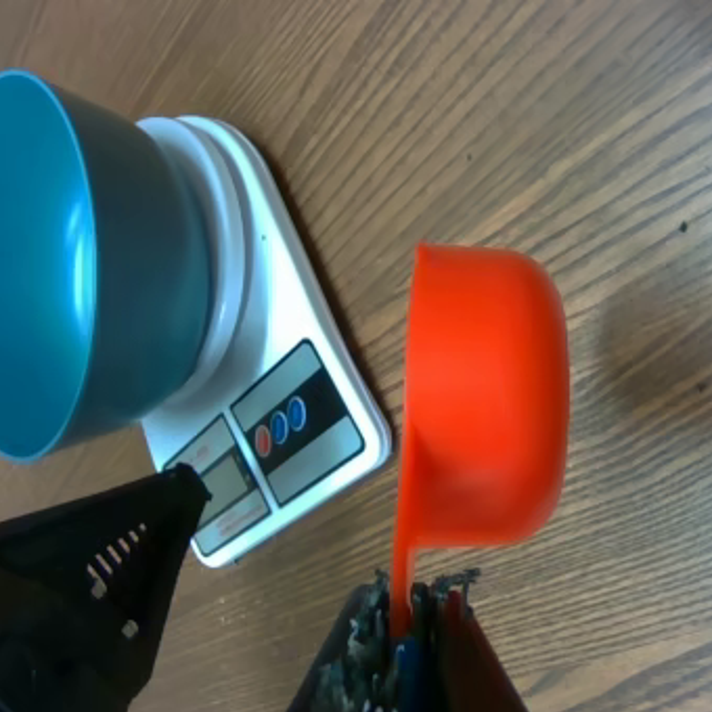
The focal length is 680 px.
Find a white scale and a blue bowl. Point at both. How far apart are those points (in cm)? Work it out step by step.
White scale: at (275, 426), depth ~ 31.5 cm
Blue bowl: at (65, 250), depth ~ 36.9 cm
Offset across the image ~ 15.6 cm
Depth offset = 36.9 - 31.5 = 5.4 cm
Straight-line distance = sqrt(offset across the image**2 + depth offset**2) = sqrt(15.6**2 + 5.4**2) = 16.5 cm
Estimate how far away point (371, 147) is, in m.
0.298
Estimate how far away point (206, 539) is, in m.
0.358
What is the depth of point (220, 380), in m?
0.333
